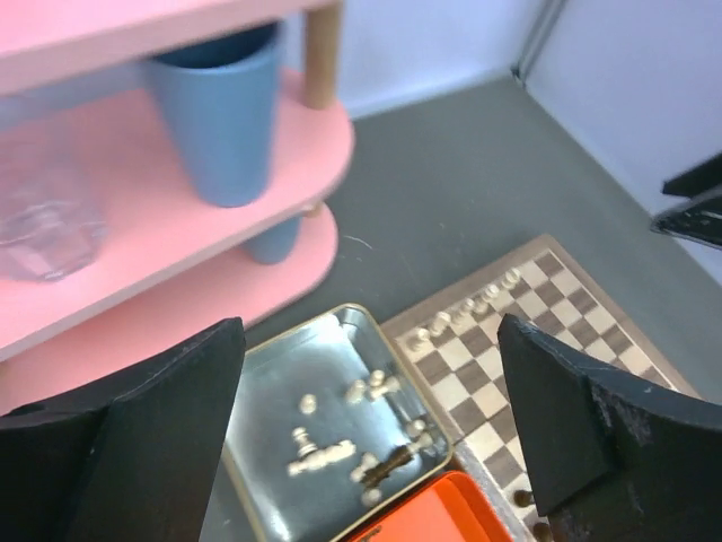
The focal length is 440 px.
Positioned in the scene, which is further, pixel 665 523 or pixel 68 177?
pixel 68 177

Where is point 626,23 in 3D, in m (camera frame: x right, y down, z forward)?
(0.392, -0.375, 0.658)

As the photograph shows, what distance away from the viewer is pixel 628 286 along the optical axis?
593 mm

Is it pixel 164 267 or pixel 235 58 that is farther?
pixel 164 267

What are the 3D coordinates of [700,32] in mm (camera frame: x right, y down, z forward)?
(447, -321, 586)

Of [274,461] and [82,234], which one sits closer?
[82,234]

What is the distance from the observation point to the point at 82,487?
0.223 ft

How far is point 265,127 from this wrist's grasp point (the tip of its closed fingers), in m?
0.189

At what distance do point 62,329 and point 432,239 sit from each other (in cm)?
42.5

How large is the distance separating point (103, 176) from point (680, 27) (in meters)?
0.738

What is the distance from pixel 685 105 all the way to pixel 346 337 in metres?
0.592

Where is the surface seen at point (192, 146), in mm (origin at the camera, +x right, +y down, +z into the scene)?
(-110, -79, 275)

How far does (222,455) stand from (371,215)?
34.1 cm

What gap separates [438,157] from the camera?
2.198 ft

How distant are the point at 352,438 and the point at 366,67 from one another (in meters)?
0.522

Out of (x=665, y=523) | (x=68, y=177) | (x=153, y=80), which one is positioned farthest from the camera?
(x=68, y=177)

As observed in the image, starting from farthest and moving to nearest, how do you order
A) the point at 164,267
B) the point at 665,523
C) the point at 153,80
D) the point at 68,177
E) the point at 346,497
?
the point at 346,497
the point at 164,267
the point at 68,177
the point at 153,80
the point at 665,523

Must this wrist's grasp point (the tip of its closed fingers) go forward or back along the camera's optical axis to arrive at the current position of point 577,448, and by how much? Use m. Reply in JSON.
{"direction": "back", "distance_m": 0.058}

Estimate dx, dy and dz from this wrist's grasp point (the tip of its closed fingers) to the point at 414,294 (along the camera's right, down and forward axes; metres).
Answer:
(0.058, 0.008, 0.395)

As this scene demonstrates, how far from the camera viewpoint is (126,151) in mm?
349

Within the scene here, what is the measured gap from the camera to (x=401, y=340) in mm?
484

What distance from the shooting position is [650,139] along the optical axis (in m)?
0.689

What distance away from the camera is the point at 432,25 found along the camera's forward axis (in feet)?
2.163

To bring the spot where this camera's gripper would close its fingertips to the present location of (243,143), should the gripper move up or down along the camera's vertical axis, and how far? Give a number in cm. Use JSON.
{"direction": "up", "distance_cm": 10.1}

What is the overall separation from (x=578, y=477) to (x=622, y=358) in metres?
0.492

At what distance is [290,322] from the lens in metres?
0.503

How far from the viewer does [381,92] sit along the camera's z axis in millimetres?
715
